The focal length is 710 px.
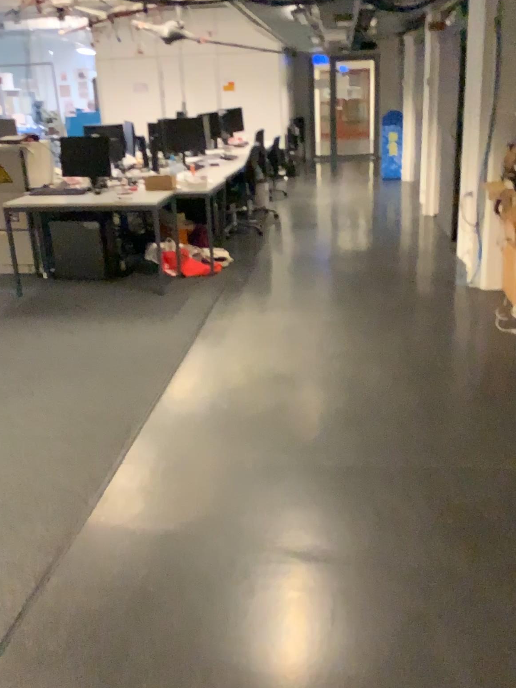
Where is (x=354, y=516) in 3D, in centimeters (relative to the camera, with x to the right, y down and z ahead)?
(35, 62, 257)

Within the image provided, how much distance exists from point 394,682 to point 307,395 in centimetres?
184

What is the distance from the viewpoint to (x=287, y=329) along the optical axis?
4518mm

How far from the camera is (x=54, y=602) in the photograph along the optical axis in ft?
7.27

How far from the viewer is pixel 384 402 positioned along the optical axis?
3.46 m

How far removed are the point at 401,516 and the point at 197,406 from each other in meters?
1.31

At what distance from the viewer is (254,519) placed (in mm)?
2594

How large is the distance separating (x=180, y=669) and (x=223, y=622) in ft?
0.67

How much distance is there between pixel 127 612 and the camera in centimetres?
215

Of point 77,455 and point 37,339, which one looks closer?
point 77,455

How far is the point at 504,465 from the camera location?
2828 millimetres

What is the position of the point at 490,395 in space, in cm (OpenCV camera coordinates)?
(115, 26, 346)

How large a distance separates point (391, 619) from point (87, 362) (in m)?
2.61

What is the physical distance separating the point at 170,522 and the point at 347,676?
3.09ft

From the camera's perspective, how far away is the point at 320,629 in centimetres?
204

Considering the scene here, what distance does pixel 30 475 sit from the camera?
2.94 metres

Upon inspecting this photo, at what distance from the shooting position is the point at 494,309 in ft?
15.7

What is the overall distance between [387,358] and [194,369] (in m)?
1.09

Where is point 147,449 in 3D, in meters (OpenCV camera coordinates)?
(-0.49, 0.46, 3.13)
